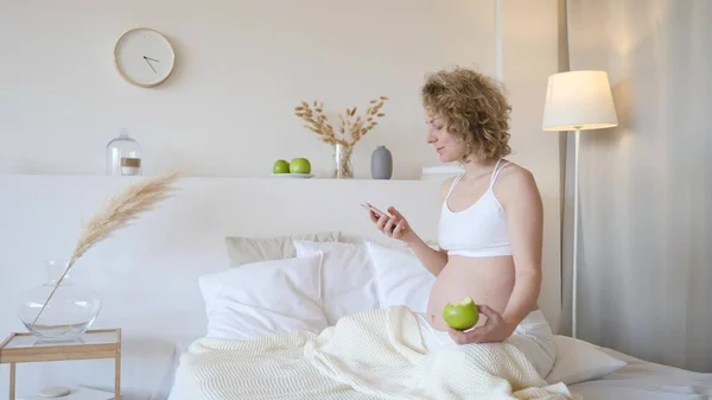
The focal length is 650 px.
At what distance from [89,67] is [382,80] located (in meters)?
1.33

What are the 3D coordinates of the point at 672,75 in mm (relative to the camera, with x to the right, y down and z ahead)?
(1293, -509, 2643)

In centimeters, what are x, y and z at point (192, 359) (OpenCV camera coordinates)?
(-48, 47, 192)

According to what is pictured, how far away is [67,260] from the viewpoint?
237cm

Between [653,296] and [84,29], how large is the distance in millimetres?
2673

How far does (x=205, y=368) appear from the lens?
5.81 ft

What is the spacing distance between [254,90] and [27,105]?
37.4 inches

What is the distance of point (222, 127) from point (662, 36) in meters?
1.93

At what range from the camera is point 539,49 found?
3.22 meters

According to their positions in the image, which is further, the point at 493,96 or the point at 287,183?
the point at 287,183

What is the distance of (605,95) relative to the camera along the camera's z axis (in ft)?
9.33

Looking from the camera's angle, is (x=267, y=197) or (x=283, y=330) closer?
(x=283, y=330)

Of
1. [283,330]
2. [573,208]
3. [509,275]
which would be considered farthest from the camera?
[573,208]

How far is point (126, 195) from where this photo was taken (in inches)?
93.0

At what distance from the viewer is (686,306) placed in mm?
2574

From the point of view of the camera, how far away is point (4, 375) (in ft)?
8.05

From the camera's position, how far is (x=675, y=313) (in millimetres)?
2621

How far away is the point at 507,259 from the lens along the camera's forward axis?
1679 mm

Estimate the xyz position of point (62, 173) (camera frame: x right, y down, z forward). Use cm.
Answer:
(-124, -11, 272)

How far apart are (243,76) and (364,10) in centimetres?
69

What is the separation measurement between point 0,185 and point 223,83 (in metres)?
1.01

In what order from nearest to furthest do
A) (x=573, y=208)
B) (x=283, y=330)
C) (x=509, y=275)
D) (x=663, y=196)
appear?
(x=509, y=275), (x=283, y=330), (x=663, y=196), (x=573, y=208)

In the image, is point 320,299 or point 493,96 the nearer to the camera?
point 493,96
